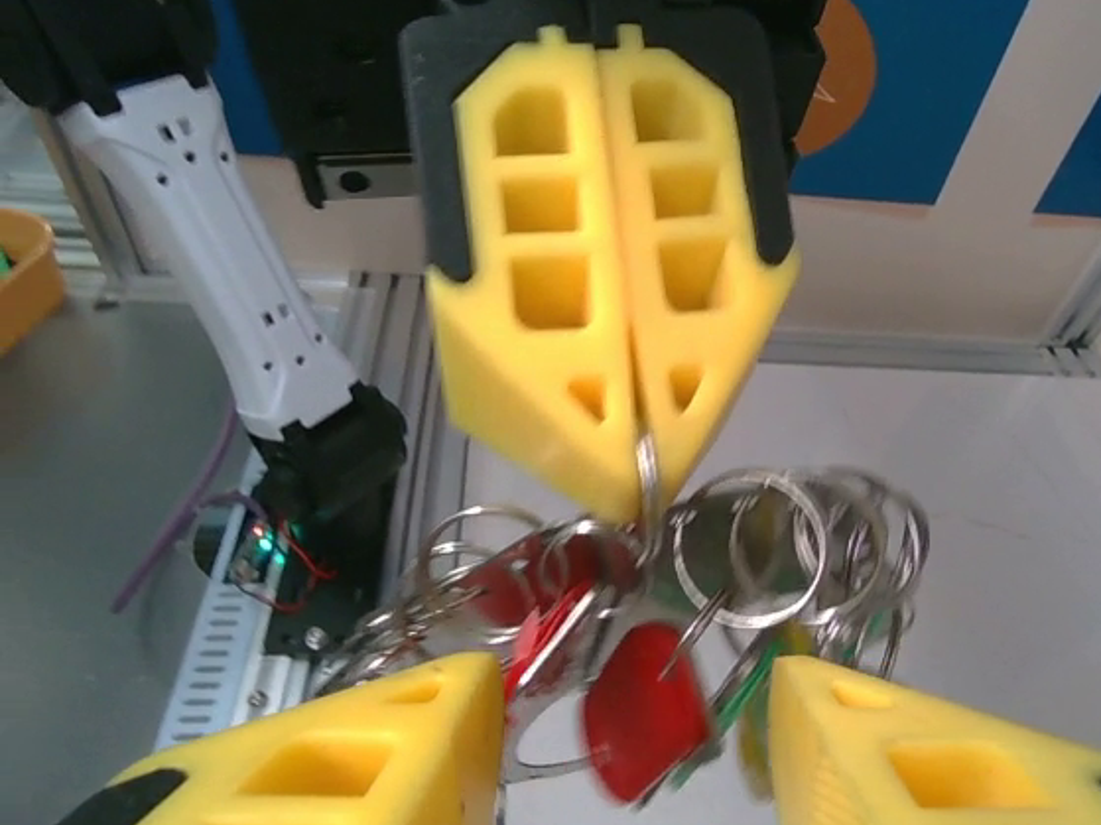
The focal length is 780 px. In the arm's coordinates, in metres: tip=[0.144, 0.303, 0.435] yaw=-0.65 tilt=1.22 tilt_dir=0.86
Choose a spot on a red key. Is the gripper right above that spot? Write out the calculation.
Red key: at (645, 719)
Spot straight below the gripper: (603, 780)
Gap right in the picture ≈ 0.005 m
Gap up in the picture ≈ 0.006 m
Picture right, in the arm's axes = (cos(yaw), sin(yaw)) = (cos(-0.65), sin(-0.65)) = (0.796, -0.605)
Picture up, in the arm's axes = (-sin(yaw), cos(yaw)) = (0.605, 0.796)
Move = gap right × picture right + gap up × picture up = 0.005 × (0.796, -0.605) + 0.006 × (0.605, 0.796) = (0.008, 0.002) m
Goal = tip + move = (0.144, 0.303) + (0.008, 0.002) = (0.152, 0.305) m
Distance to move = √(0.008² + 0.002²) = 0.008 m
Lined up (within 0.02 m)? 0.008 < 0.02, so yes
